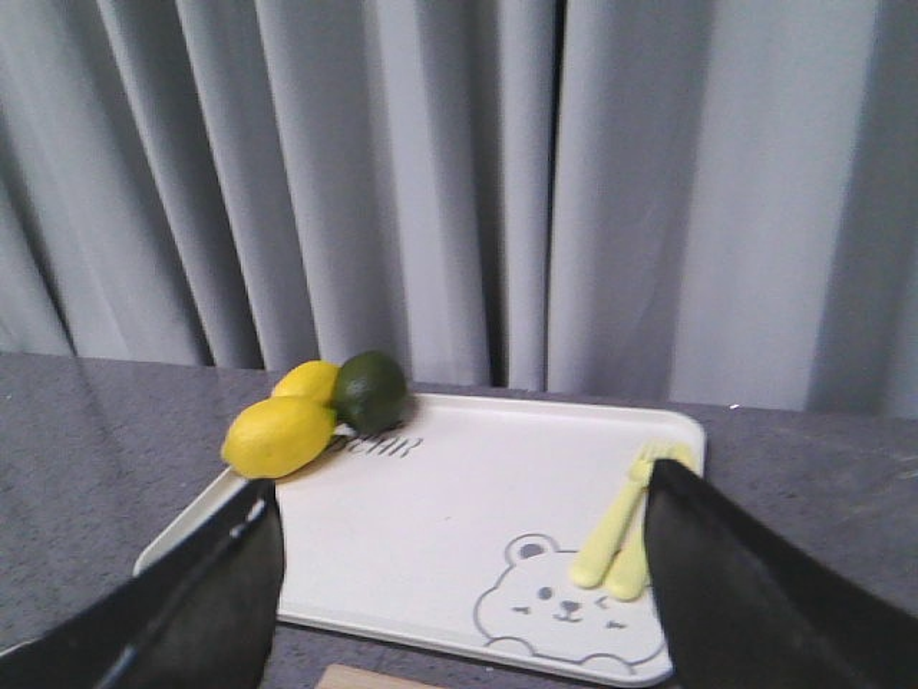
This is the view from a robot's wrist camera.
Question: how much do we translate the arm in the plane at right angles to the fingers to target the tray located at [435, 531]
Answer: 2 centimeters to the left and 24 centimeters down

